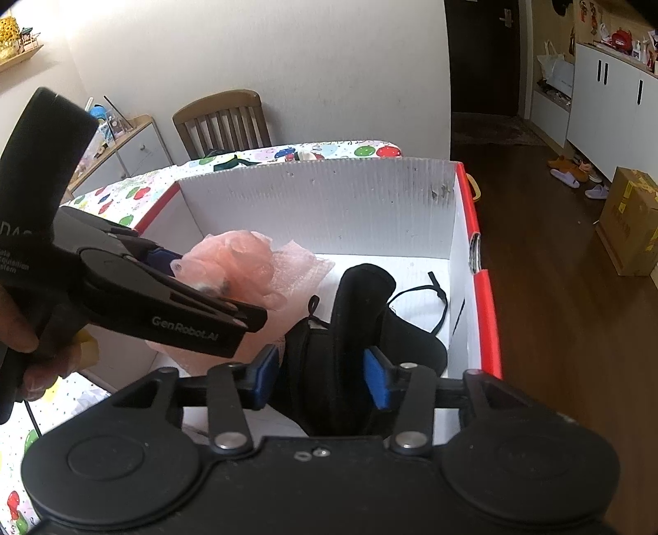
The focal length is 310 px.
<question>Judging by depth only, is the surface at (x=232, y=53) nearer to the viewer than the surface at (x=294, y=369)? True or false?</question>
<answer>false</answer>
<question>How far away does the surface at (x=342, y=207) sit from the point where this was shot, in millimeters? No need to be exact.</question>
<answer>258 millimetres</answer>
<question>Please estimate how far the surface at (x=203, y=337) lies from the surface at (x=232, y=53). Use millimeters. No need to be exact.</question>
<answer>1176 millimetres</answer>
